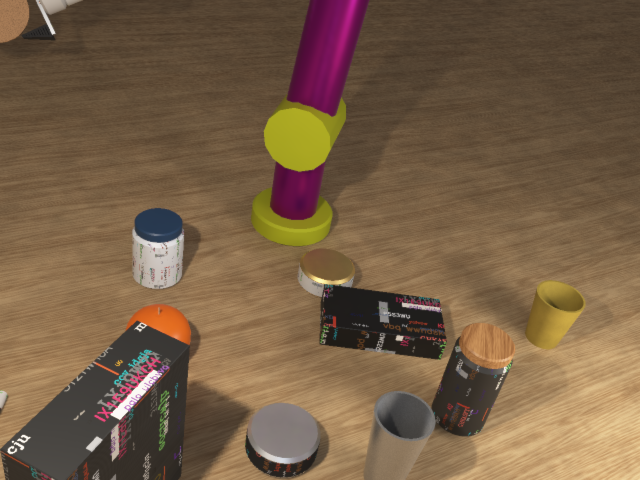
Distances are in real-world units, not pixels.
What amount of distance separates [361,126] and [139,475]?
3.336 ft

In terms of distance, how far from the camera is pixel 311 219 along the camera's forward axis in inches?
45.17

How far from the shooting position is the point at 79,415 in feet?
1.871

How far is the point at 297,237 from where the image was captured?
1.125 m

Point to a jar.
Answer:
(157, 248)

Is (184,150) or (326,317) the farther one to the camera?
(184,150)

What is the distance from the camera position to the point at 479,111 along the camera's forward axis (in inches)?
66.30

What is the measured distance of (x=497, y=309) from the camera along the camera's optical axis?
1093 mm

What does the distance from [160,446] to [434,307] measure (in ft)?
1.557

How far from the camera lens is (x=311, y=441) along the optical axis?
0.795 metres

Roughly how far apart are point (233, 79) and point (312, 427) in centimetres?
100.9

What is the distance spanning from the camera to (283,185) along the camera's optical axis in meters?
1.107

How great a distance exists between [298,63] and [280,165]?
0.551ft

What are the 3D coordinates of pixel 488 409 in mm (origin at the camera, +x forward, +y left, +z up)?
(853, -205, -207)

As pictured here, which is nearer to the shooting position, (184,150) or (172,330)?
(172,330)

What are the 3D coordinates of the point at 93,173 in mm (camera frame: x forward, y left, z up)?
(1216, 394, 116)

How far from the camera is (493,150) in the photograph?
60.23 inches
